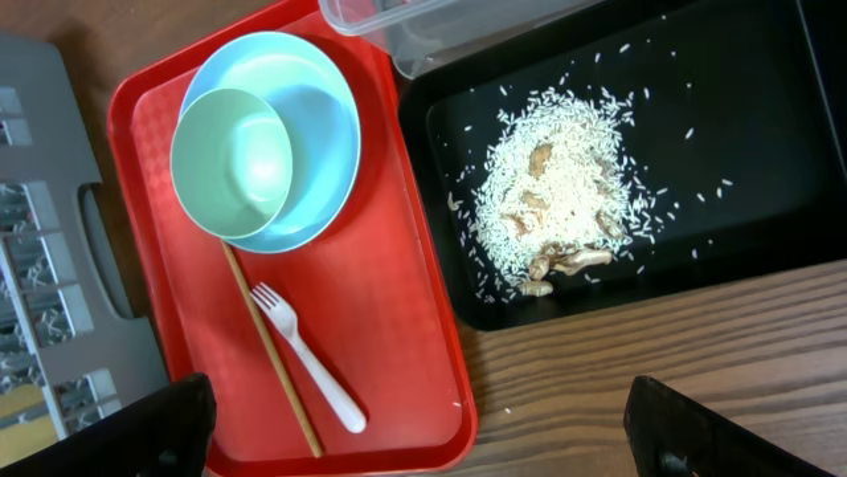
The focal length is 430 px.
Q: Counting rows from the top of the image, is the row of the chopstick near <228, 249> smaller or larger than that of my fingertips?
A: smaller
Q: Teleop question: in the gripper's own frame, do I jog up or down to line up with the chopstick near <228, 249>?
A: down
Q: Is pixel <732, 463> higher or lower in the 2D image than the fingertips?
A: lower
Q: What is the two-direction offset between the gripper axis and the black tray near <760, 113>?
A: right by 22 centimeters / up by 3 centimeters
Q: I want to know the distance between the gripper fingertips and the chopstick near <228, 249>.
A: 36 centimeters
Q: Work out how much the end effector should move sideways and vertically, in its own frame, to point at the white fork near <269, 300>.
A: left by 14 centimeters / down by 15 centimeters
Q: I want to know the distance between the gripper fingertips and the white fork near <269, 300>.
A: 33 centimeters
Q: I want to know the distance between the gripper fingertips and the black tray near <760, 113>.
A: 30 centimeters
